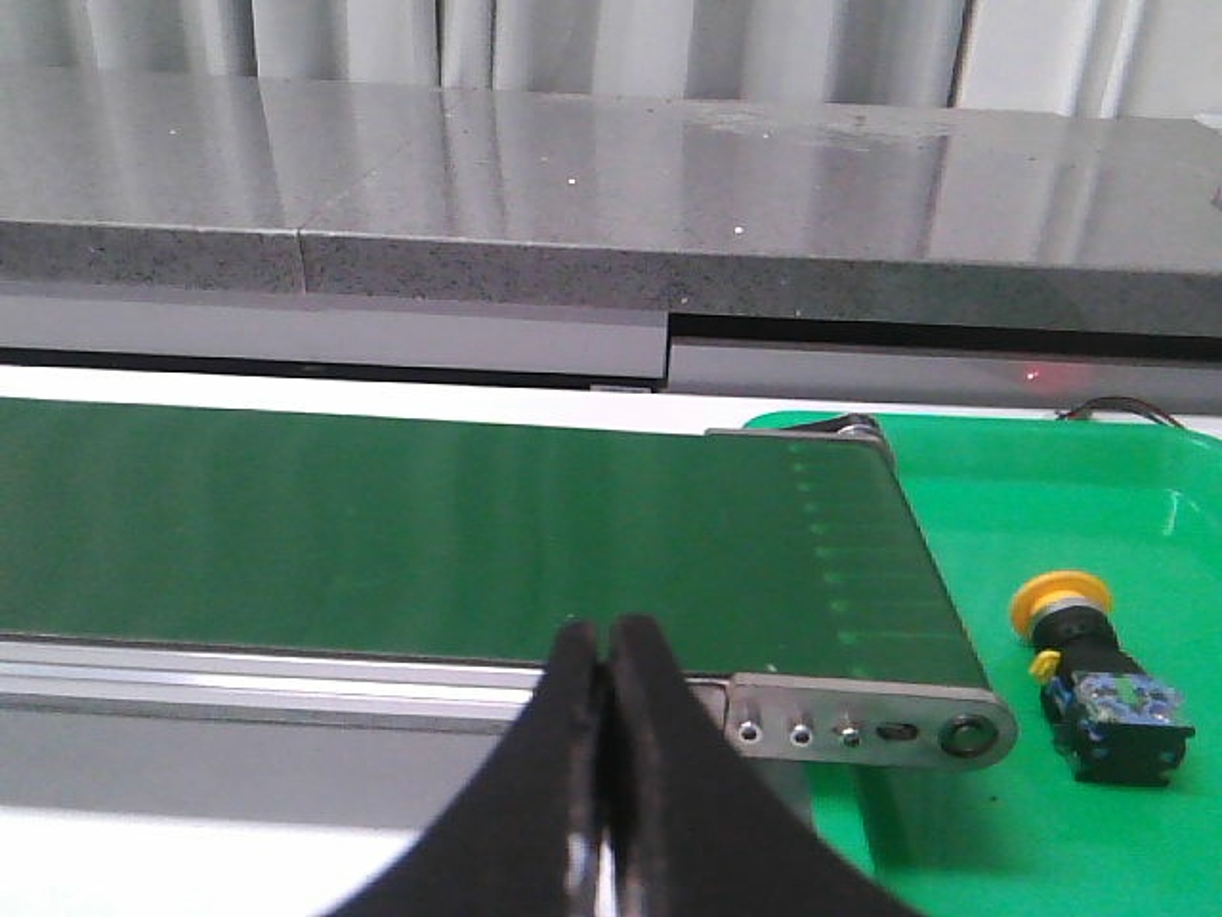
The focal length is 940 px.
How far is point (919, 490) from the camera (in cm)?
50.1
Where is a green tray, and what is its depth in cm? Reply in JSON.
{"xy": [1146, 862], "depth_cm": 30.0}
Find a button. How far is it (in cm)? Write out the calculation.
Location: (1089, 671)
Edge pixels: (1045, 717), (1133, 659)
Size in the image = sqrt((1133 - 1045)^2 + (717 - 659)^2) = 105 px
Physical size: about 3.7 cm
Distance = focal length * physical size / size in the image = 940 * 3.7 / 105 = 33.1 cm
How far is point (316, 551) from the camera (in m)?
0.32
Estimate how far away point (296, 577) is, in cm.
30.5
